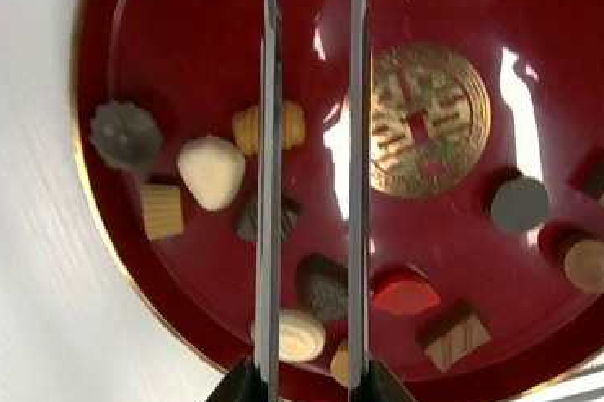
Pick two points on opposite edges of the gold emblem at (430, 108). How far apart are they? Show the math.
True size ≈ 6.8 cm
Edge pixels: (430, 44), (430, 193)
Size in pixels = 193 - 44 = 149 px
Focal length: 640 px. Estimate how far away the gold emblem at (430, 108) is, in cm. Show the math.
Depth = focal length × true size / size in pixels = 640 × 6.8 / 149 = 29.2 cm
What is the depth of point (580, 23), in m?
0.286
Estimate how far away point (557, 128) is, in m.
0.305
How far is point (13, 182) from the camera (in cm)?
30.0
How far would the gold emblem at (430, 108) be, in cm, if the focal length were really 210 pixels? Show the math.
Depth = focal length × true size / size in pixels = 210 × 6.8 / 149 = 9.6 cm
